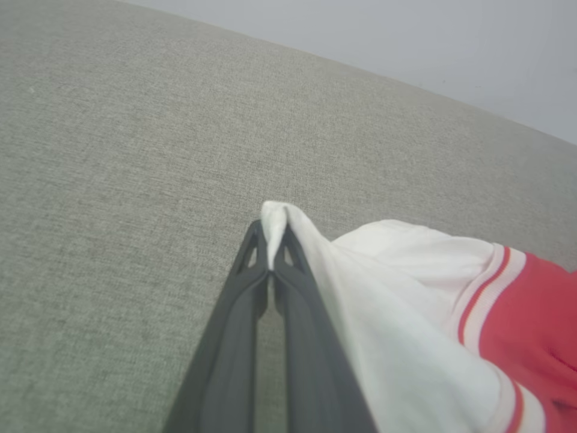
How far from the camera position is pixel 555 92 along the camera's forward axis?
1.883 ft

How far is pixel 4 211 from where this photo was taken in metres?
0.127

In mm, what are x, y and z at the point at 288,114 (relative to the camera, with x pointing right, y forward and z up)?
(0, 230, 81)

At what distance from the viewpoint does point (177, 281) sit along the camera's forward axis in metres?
0.130

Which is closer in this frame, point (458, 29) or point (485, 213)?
point (485, 213)

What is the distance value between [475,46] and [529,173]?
0.383 meters

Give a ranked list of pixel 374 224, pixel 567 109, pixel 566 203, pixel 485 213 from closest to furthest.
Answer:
pixel 374 224 → pixel 485 213 → pixel 566 203 → pixel 567 109

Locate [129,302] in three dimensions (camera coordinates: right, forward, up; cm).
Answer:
(-6.6, 12.0, -3.6)

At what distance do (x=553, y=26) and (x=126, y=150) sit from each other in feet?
2.338

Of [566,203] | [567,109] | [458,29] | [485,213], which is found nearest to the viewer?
[485,213]

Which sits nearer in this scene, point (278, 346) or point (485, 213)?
point (278, 346)

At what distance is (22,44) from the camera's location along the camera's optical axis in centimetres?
20.9

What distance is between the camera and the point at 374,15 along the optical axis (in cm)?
49.7

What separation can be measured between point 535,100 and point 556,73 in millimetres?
59

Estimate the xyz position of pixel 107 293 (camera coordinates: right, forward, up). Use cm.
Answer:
(-7.6, 12.0, -3.2)

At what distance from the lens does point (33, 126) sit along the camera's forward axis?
0.159 m

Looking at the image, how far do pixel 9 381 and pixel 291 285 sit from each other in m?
0.109

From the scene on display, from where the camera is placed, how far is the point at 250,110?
8.65 inches

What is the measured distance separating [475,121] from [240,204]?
311 mm

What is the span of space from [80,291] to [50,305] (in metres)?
0.011

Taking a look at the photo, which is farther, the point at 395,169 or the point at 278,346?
the point at 395,169

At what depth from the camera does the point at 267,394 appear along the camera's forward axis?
0.117 m

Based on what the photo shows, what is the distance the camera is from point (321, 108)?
0.821ft
